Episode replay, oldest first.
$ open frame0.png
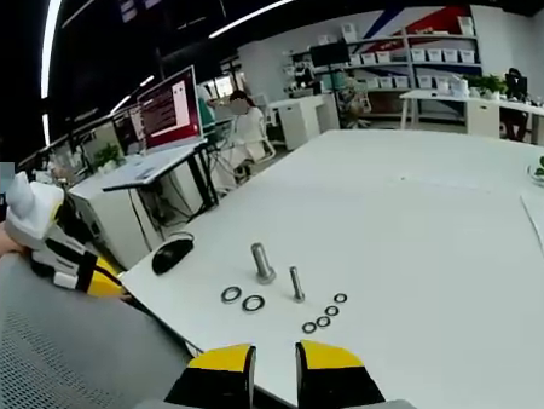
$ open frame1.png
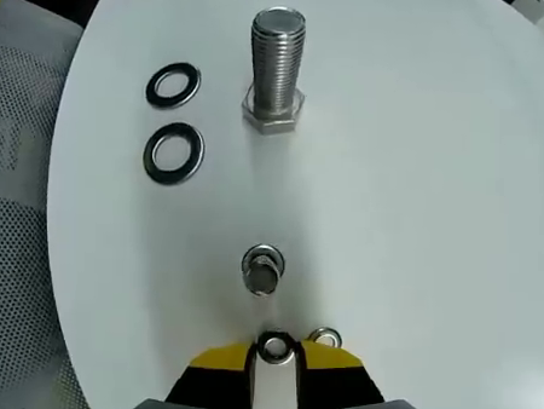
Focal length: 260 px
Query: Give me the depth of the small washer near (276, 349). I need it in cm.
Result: 11.2
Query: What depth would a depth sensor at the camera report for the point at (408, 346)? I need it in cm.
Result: 11.5
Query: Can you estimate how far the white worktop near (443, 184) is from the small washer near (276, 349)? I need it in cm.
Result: 13.6
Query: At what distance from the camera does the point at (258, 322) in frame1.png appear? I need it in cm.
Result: 11.6
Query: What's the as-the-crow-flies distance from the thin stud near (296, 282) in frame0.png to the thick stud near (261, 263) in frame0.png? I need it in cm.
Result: 7.3
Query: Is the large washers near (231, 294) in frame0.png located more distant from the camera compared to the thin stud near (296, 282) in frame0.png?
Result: Yes
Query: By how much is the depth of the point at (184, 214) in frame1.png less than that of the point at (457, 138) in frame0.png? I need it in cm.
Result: 70.0
